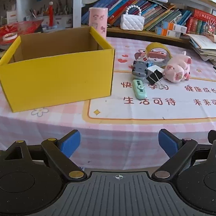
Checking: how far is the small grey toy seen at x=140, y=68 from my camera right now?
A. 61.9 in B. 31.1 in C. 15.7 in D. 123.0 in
C. 15.7 in
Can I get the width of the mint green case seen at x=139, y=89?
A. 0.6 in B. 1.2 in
B. 1.2 in
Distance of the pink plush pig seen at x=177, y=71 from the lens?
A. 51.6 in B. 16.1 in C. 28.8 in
B. 16.1 in
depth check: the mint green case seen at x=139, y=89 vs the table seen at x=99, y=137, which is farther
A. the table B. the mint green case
B. the mint green case
